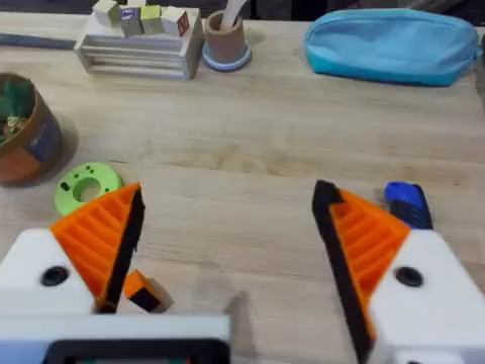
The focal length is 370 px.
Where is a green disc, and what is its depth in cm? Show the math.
Location: (91, 175)
Opposite edges: (54, 199), (113, 169)
Span in the image = √((113 − 54)² + (199 − 169)²) = 66 px
Actual span ≈ 8.5 cm
Depth = focal length × actual span / span in the image = 370 × 8.5 / 66 = 47.7 cm
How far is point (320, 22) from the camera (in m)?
0.530
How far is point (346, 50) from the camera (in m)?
0.544
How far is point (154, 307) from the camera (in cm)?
41.2
